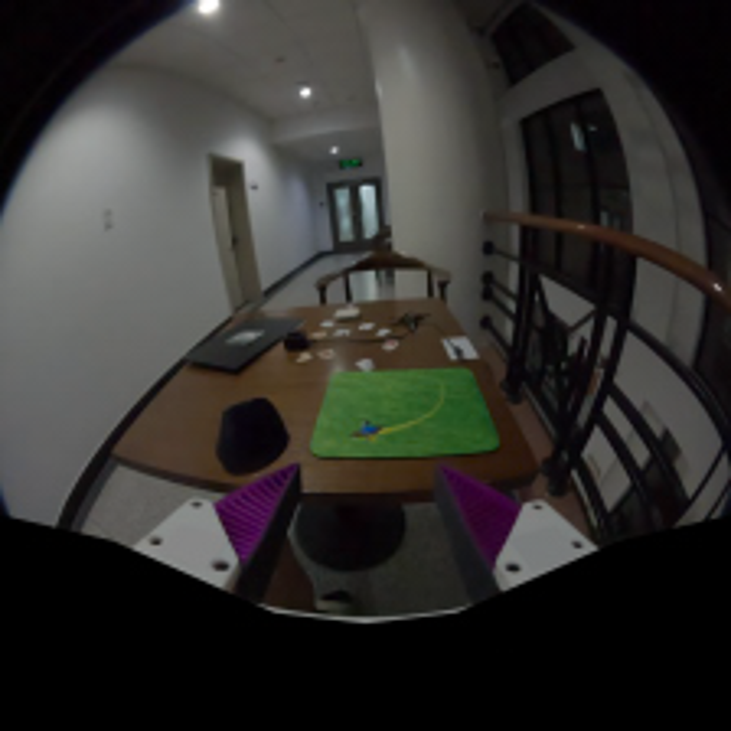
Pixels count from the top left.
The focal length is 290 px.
When the surface at <380, 220> and the surface at <533, 314> are compared by camera distance, the farther is the surface at <380, 220>.
Looking at the surface at <207, 246> and the surface at <389, 341>, the one further back is the surface at <207, 246>.
The segment joining the surface at <207, 246> and the surface at <389, 341> has a length of 2.73 meters.
